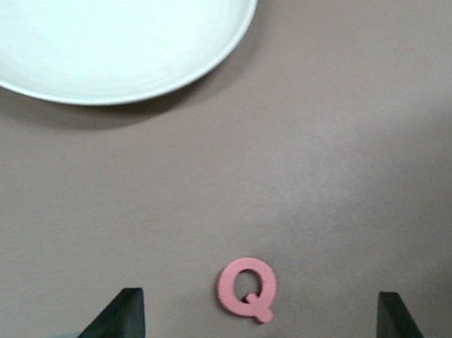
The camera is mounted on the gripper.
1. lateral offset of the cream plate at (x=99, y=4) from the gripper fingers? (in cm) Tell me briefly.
That's 11.4cm left.
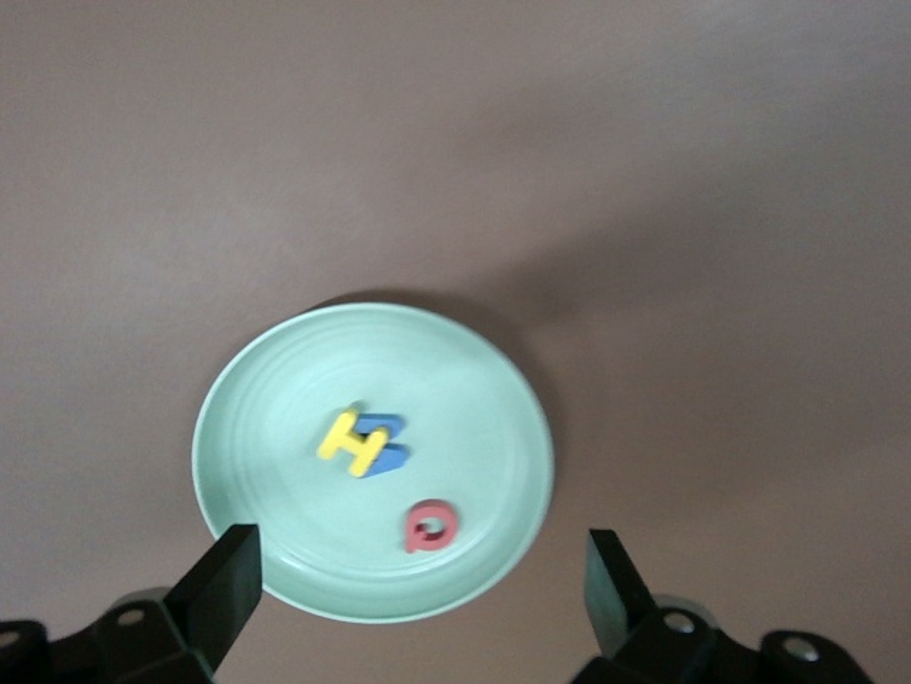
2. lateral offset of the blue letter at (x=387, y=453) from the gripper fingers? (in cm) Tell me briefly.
That's 3.2cm left.
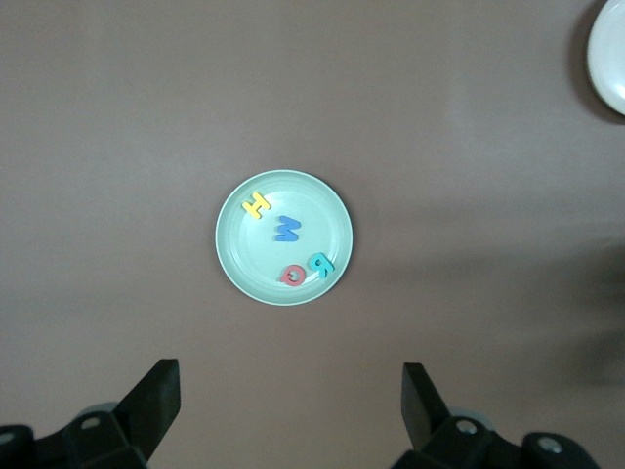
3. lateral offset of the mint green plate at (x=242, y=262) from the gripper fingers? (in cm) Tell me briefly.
That's 9.9cm left.
